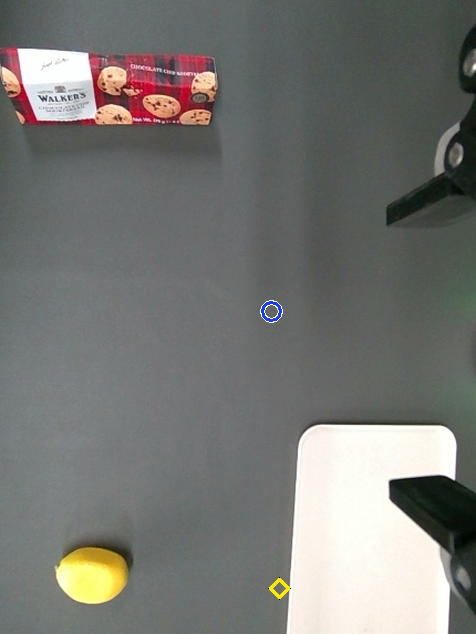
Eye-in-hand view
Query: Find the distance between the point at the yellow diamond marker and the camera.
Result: 589 mm
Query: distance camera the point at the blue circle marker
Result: 599 mm
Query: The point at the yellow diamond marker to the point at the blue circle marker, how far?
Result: 387 mm
